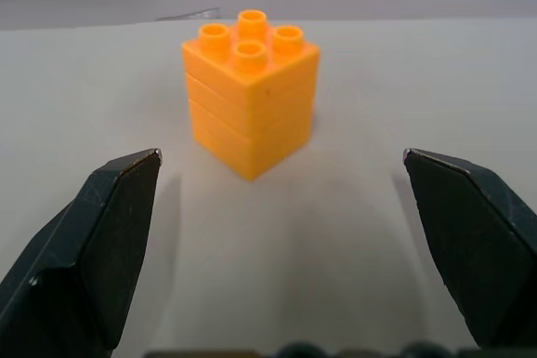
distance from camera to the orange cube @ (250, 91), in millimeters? 102 mm
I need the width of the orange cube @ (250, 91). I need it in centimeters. 4.3 cm
